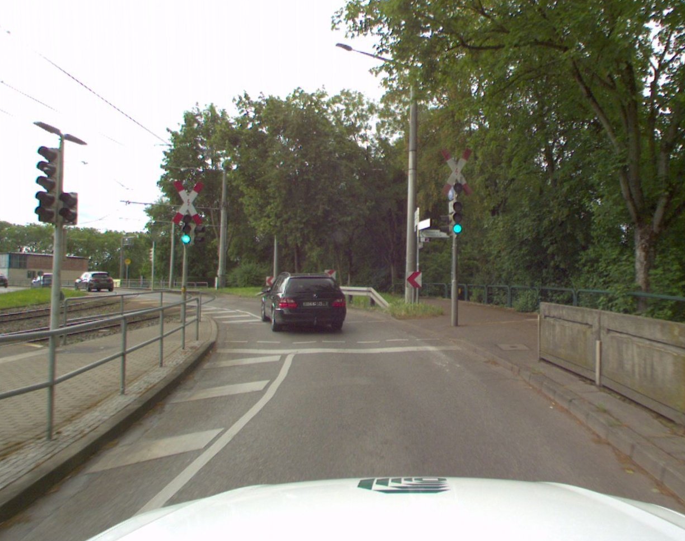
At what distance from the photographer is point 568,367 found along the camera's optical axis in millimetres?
7035

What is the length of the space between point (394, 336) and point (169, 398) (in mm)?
6428

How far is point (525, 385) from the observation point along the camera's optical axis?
6968 mm

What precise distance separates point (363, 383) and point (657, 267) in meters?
8.74

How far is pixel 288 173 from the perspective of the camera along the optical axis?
27.7m

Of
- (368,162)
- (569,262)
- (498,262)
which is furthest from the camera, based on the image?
(368,162)

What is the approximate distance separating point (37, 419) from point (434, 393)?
4.24 m

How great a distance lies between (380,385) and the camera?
7395 mm

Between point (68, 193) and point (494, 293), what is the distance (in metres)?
18.0

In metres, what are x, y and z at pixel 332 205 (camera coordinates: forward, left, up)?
(31.91, 0.40, 3.77)

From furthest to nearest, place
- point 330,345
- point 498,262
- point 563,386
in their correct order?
point 498,262 → point 330,345 → point 563,386

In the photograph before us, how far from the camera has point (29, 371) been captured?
8.18 metres

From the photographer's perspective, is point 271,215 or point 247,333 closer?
point 247,333

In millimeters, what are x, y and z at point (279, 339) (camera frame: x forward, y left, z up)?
(12332, 1329, -1525)

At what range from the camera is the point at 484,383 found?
7.13 meters

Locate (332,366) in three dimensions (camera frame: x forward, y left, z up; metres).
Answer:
(8.88, 0.10, -1.54)

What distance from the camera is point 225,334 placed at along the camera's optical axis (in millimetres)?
13353

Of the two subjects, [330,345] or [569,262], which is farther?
[569,262]

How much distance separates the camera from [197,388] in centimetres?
758

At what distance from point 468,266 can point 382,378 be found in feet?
98.0

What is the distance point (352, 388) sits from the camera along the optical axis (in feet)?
23.7

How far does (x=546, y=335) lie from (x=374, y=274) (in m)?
36.4

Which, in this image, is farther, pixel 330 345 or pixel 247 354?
pixel 330 345
